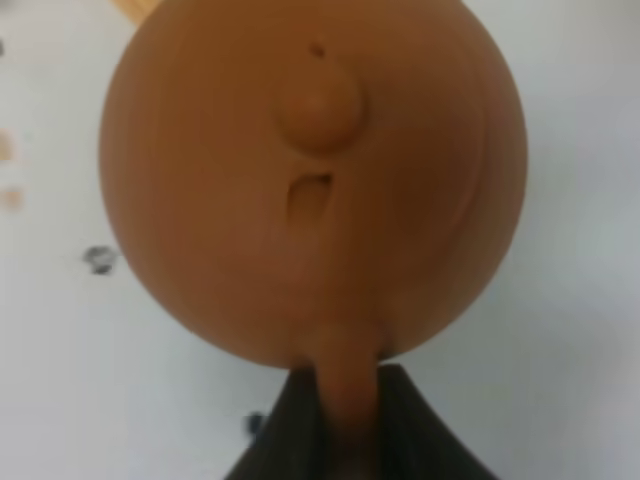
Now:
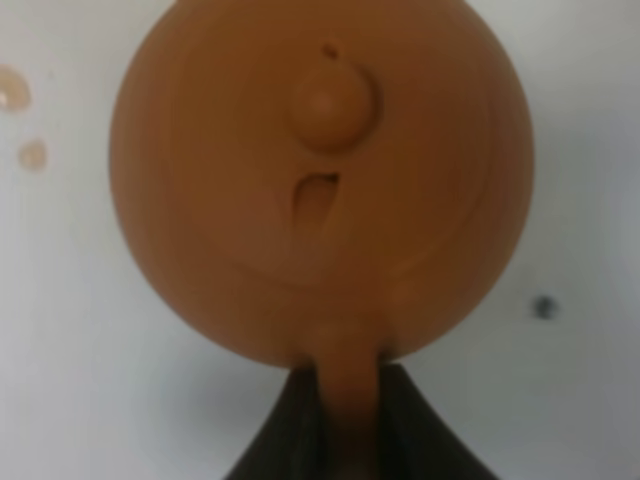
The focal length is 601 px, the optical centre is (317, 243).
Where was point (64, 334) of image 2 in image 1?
[16, 332]
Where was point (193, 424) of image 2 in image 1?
[116, 410]
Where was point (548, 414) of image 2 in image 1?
hidden
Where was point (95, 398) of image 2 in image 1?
[37, 385]
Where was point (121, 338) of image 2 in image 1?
[63, 338]
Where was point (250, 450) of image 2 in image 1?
on the gripper
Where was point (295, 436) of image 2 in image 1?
on the gripper
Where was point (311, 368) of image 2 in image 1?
on the gripper
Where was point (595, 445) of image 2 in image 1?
hidden
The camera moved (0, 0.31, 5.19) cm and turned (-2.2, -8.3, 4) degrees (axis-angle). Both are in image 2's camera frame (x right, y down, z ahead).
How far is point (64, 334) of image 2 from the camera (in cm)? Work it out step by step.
Match in image 1: (16, 332)
Lens distortion: small
Corrected for the turn = (16, 332) rotated by (2.2, 8.3, -4) degrees = (125, 321)
Disparity in x = 125 - 64 = 61 px
Pixels from centre = 125 - 317 = -192 px
Depth = (focal length * move right - pixels from centre * move ahead) / disparity = (601 * 0 - (-192) * 5.19) / 61 = (0 - (-996.48)) / 61 = 996.48 / 61 = 16.3 cm
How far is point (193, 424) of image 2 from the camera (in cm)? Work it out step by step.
Match in image 1: (116, 410)
Lens distortion: small
Corrected for the turn = (116, 410) rotated by (2.2, 8.3, -4) degrees = (221, 390)
Disparity in y = 390 - 424 = -34 px
Pixels from centre = 390 - 243 = 147 px
Depth = (focal length * move down - pixels from centre * move ahead) / disparity = (601 * 0.31 - 147 * 5.19) / (-34) = (186.31 - 762.93) / (-34) = -576.62 / (-34) = 17.0 cm
